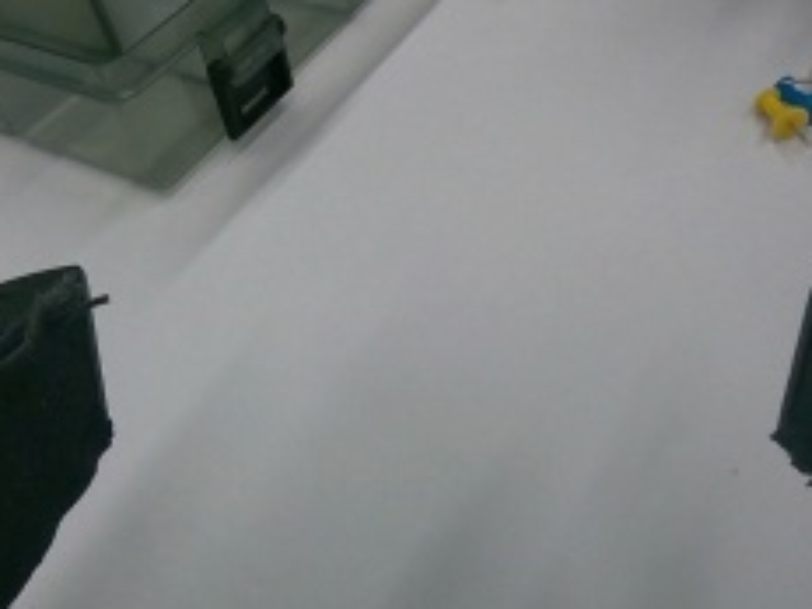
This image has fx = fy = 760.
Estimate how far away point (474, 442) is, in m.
0.154
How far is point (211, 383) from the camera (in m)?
0.170
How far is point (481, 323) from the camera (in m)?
0.171
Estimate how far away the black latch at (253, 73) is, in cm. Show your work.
Physical span: about 2.8 cm
Opposite edges: (234, 14), (266, 110)
Span in pixels = sqrt((266 - 234)^2 + (110 - 14)^2) = 101 px
Depth = focal length * physical span / span in pixels = 760 * 2.8 / 101 = 21.1 cm
